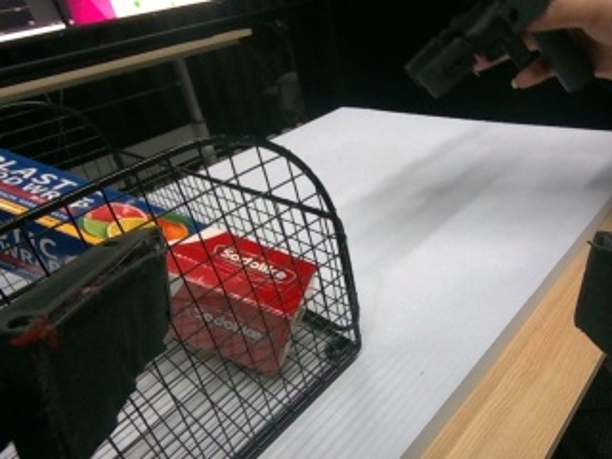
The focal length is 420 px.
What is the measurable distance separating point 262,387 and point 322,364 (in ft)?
0.137

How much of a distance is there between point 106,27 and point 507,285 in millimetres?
1560

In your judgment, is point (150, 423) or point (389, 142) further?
point (389, 142)

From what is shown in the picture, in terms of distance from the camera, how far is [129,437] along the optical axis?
250 mm

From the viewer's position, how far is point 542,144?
19.25 inches

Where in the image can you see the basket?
(312, 205)

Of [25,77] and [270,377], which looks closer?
[270,377]

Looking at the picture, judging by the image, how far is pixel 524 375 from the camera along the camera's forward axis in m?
0.247

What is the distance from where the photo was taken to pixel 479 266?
0.315m

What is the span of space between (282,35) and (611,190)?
1.419 metres

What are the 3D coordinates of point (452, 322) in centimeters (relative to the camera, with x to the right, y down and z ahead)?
(9.9, 6.2, 27.2)

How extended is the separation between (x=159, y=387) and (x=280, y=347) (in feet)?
0.300

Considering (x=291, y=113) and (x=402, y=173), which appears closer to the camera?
(x=402, y=173)

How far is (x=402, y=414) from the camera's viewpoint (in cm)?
22.4

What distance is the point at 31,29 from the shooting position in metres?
1.346

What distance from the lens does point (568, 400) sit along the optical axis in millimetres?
228

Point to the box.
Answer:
(241, 306)

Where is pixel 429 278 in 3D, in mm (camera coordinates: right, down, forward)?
(96, 38, 317)

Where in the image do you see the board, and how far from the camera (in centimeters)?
(463, 209), 39.4 centimeters

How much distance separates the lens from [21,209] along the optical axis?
0.815ft
